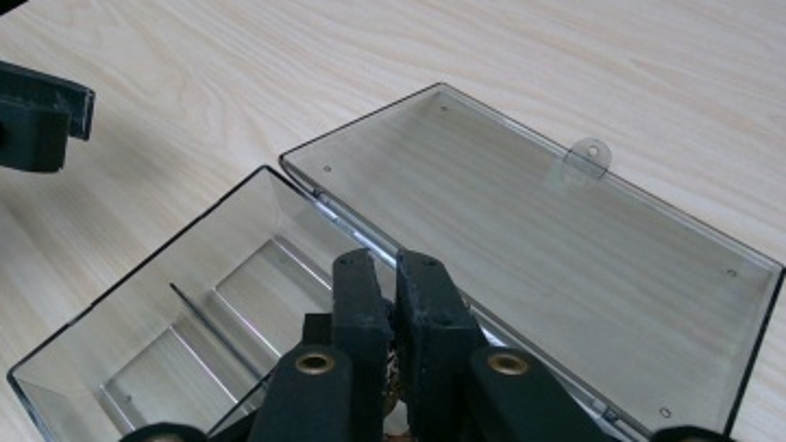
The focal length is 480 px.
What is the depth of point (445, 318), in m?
0.066
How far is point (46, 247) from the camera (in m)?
0.245
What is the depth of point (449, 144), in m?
0.251
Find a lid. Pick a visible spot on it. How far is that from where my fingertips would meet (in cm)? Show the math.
Where the fingertips would meet: at (380, 286), depth ≈ 11.2 cm
Lid: at (604, 284), depth ≈ 20.5 cm
Ahead = object depth − fingertip depth = 20.5 − 11.2 = 9.3 cm
Right of the fingertips ≈ 10.5 cm
Down from the fingertips ≈ 0.5 cm
Total distance = √(ahead² + right² + down²) = √(9.3² + 10.5² + 0.5²) = 14.0 cm
